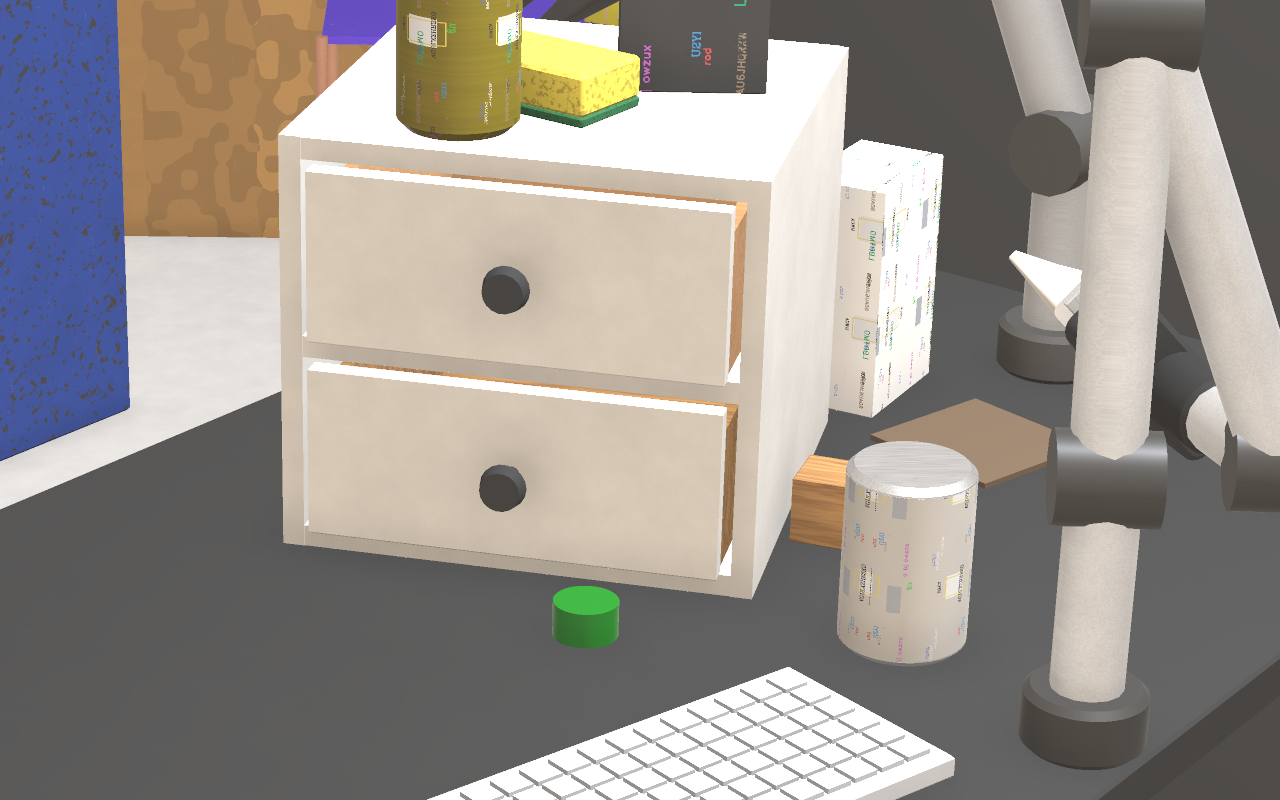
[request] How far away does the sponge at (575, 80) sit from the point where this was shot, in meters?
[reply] 1.88 meters.
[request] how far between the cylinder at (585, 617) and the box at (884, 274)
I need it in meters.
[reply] 0.41 meters.
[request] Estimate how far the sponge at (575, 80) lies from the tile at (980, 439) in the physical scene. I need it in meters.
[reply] 0.42 meters.
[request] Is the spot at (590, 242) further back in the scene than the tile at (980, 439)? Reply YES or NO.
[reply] NO.
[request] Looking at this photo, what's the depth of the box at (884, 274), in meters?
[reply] 2.13 meters.
